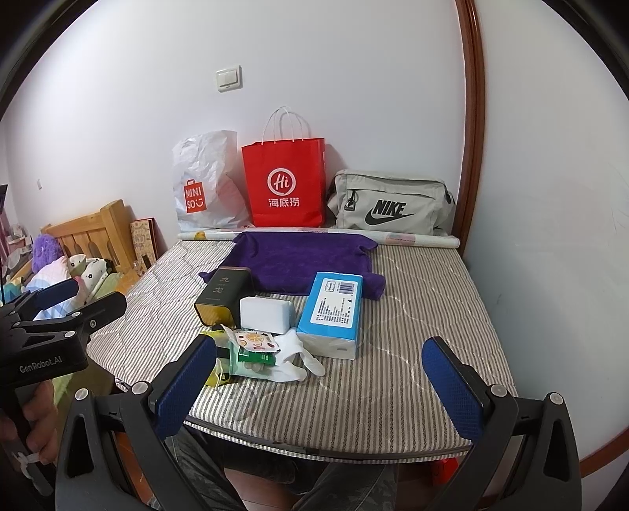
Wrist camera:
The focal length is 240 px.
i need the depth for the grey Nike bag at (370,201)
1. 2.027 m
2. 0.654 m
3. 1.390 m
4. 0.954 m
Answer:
2. 0.654 m
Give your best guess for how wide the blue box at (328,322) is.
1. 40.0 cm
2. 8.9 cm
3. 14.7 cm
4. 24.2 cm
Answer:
2. 8.9 cm
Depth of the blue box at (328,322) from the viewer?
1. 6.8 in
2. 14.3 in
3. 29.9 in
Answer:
2. 14.3 in
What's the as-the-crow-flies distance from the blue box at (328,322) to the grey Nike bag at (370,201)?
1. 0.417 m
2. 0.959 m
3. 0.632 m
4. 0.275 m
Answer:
1. 0.417 m
